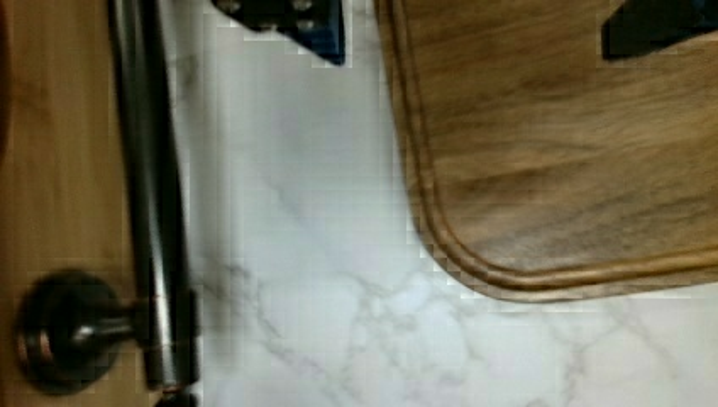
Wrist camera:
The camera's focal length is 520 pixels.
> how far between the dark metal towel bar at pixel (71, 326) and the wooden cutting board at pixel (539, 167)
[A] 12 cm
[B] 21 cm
B
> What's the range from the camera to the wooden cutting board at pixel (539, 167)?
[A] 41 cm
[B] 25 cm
B
